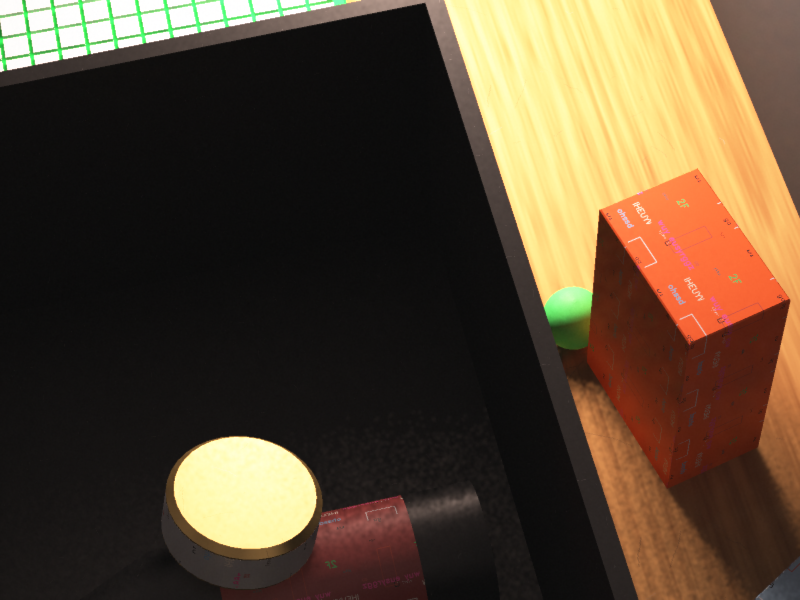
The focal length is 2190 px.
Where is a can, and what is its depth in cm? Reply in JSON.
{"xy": [241, 513], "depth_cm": 116.9}
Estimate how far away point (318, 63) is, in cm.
125.4
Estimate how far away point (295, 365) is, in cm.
135.8
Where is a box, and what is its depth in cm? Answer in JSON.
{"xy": [684, 326], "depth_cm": 117.6}
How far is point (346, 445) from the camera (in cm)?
132.6
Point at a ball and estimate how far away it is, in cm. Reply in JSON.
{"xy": [570, 317], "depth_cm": 133.3}
